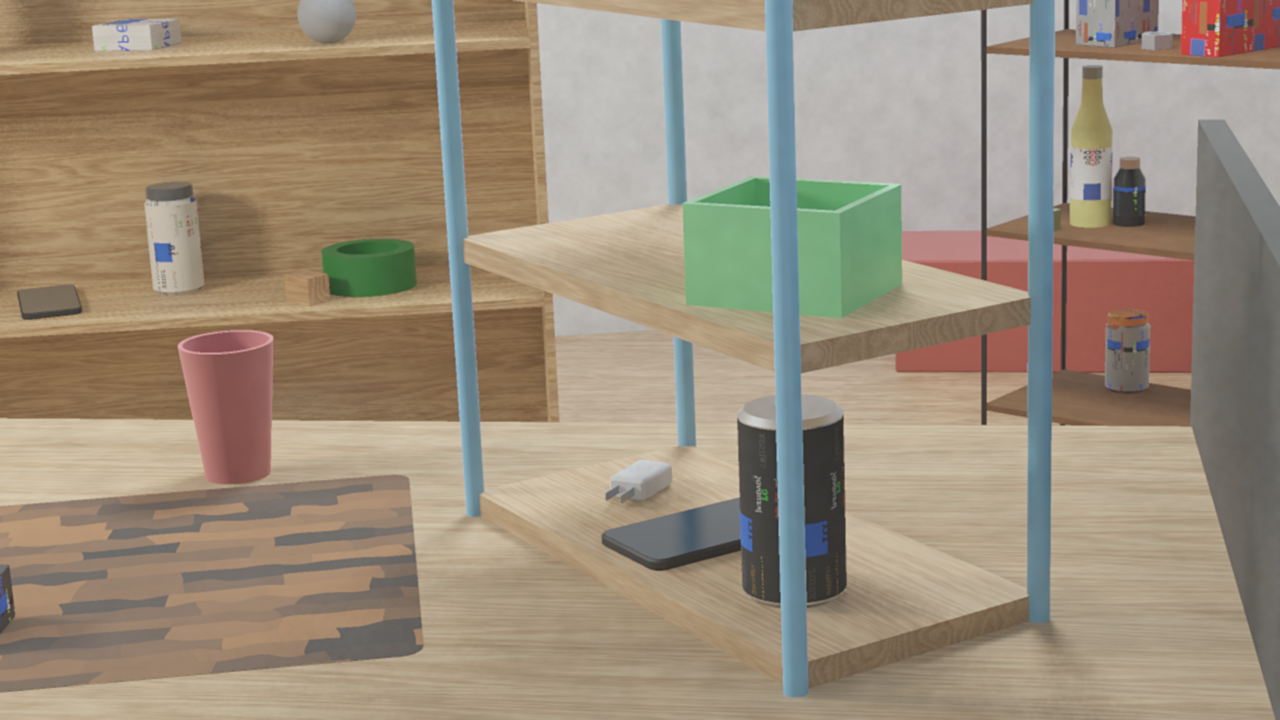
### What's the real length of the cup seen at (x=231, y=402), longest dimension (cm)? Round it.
12 centimeters

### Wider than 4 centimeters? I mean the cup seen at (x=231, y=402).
Yes

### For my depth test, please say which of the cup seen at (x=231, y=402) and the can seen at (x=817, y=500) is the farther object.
The cup

